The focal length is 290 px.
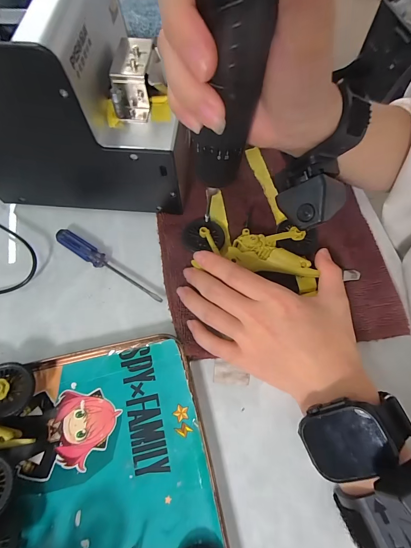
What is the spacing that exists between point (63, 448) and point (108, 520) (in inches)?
2.30

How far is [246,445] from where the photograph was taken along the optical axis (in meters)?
0.21

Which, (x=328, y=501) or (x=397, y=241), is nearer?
(x=328, y=501)

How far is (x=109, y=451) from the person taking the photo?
205 millimetres

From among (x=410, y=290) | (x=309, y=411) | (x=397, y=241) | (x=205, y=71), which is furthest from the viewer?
(x=397, y=241)

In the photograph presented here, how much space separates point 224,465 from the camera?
7.88 inches

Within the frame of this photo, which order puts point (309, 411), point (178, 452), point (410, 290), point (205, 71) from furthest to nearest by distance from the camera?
1. point (410, 290)
2. point (178, 452)
3. point (309, 411)
4. point (205, 71)

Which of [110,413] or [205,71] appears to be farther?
[110,413]

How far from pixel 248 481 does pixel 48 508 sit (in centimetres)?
14.0

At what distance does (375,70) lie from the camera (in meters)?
1.27

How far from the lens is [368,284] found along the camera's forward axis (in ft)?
0.82

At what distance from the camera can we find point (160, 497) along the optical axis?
0.19 metres

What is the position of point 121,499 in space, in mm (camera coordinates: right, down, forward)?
(-59, 157, 192)

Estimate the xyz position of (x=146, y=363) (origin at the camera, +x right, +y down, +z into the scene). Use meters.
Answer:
(-0.048, 0.074, 0.233)

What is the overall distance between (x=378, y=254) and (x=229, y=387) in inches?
6.95

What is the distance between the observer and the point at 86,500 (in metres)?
0.19

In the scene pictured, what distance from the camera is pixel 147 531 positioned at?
18.5cm

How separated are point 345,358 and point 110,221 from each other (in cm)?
24.2

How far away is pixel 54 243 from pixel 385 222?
1.070 feet

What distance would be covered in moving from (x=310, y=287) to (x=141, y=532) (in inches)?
8.66

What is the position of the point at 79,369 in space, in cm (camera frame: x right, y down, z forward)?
(-10.3, 7.8, 23.1)

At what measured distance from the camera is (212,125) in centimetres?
14.4

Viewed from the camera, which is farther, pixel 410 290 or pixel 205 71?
pixel 410 290
